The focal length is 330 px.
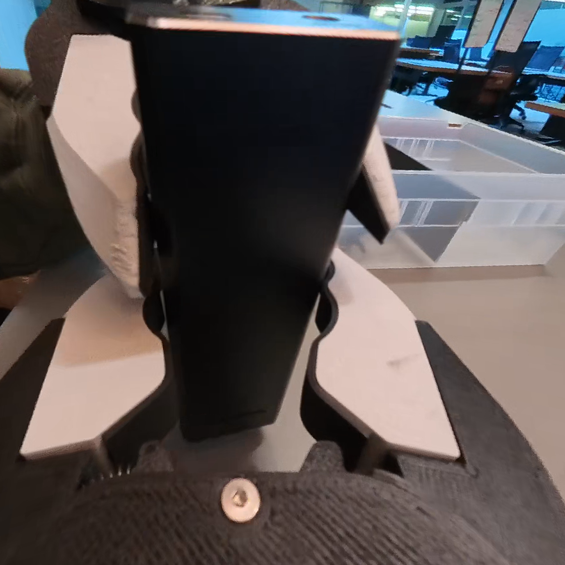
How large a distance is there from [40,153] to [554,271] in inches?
18.93

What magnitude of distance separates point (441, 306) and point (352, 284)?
0.757 feet

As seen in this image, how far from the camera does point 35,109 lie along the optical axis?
17.3 cm

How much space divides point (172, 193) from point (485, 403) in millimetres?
79

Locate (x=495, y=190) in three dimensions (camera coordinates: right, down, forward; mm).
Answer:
(172, -79, 298)

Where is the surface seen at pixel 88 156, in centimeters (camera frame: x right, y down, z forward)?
(-4.8, -3.1, 7.3)

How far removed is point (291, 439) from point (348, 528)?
0.482ft

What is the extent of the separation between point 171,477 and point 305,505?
21 millimetres

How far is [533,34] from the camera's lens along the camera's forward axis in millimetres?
5221

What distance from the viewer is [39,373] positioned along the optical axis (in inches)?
2.70

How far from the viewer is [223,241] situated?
0.263 feet

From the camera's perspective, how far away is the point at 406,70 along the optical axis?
10.646 feet

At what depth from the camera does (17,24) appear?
3.33 meters

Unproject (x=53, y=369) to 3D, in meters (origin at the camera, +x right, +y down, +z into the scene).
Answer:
(-0.052, 0.019, 0.069)

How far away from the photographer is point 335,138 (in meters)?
0.07

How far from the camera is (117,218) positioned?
7.0 centimetres

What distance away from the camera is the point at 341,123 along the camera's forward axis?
2.75 inches
